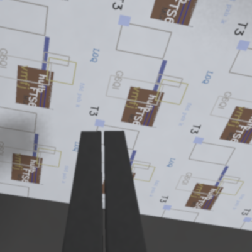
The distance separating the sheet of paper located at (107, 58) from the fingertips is 48mm.
